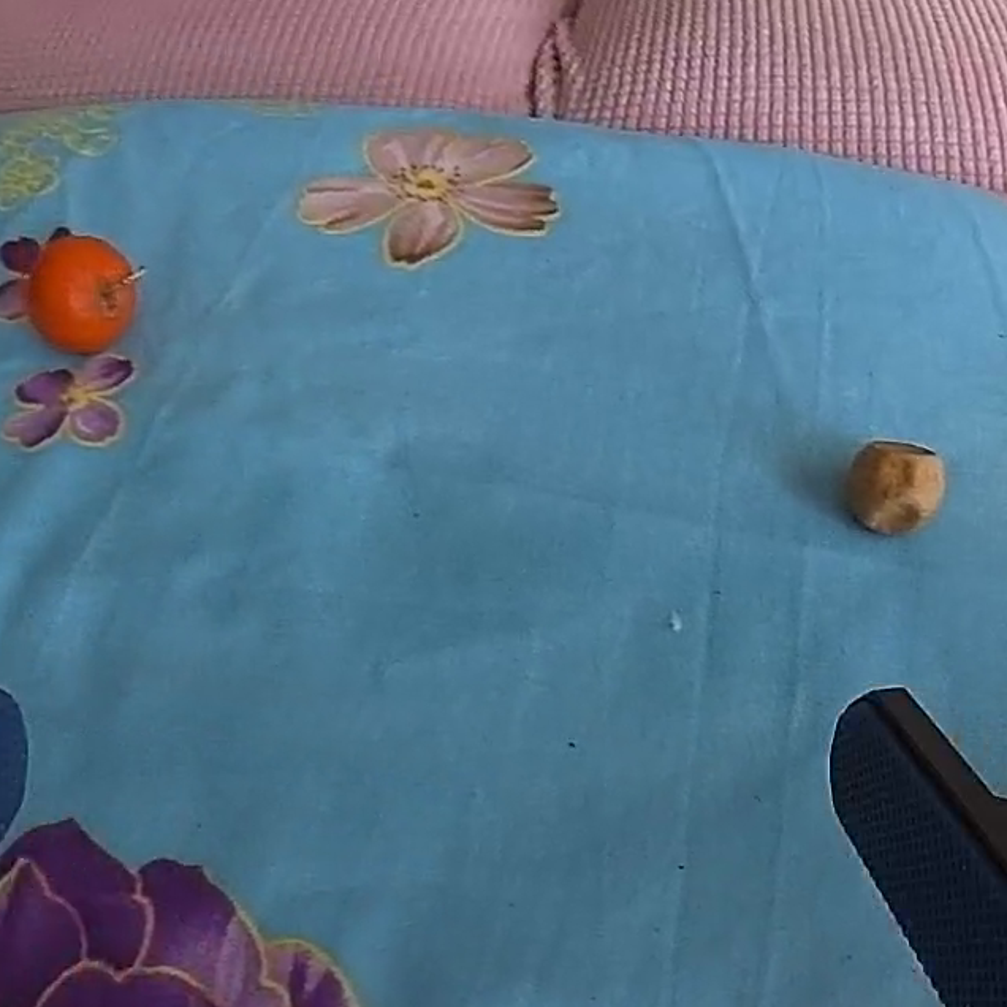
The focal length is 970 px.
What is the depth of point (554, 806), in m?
0.186
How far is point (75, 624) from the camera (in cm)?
22.2
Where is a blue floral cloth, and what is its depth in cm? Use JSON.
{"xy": [425, 963], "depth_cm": 16.4}
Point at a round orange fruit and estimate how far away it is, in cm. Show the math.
Position in the image: (83, 292)
Edges: (76, 354), (86, 237)
Apparent span = √((86 − 76)² + (354 − 237)²) = 117 px
Actual span ≈ 3.6 cm
Distance = focal length × actual span / apparent span = 970 × 3.6 / 117 = 29.8 cm
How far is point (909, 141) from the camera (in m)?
0.368
